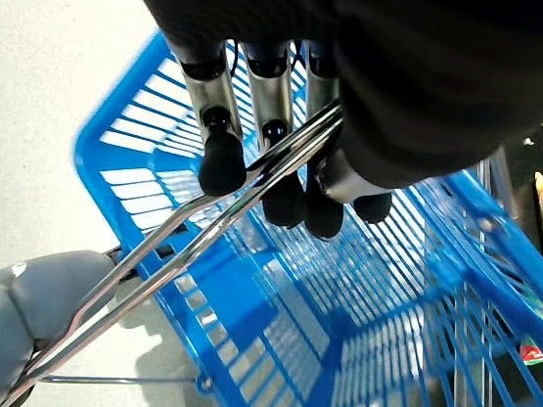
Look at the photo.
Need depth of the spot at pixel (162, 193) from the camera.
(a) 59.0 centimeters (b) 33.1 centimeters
b

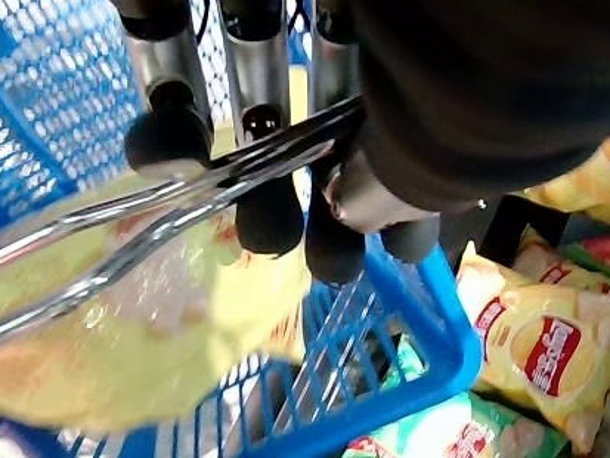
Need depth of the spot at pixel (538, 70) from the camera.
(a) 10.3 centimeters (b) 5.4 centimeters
b

